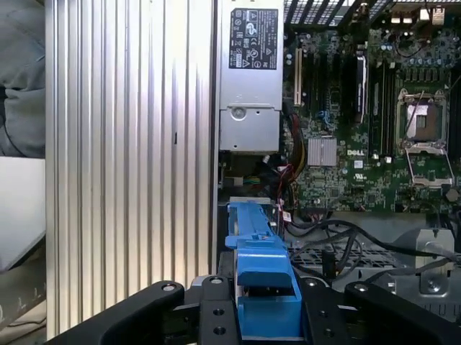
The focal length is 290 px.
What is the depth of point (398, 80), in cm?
44.3
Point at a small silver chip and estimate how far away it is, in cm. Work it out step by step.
Location: (322, 149)
Endpoints: (321, 138), (321, 165)
Apparent size = 165 - 138 = 27 px
Real size: about 4.3 cm
Distance = focal length * real size / apparent size = 290 * 4.3 / 27 = 46.2 cm
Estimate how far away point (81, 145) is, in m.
0.489
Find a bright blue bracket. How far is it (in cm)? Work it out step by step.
Location: (272, 316)
Endpoints: (236, 274), (290, 265)
Apparent size = sqrt((290 - 236)^2 + (274 - 265)^2) = 55 px
Real size: about 1.9 cm
Distance = focal length * real size / apparent size = 290 * 1.9 / 55 = 10.0 cm
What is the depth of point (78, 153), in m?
0.493
